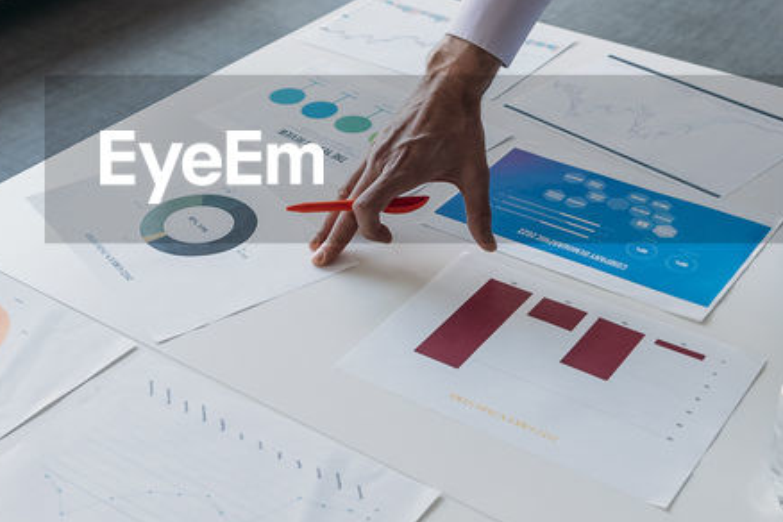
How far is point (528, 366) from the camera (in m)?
1.129
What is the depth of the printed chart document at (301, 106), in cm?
155.6
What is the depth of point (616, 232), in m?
1.323
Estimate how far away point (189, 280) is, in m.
1.299
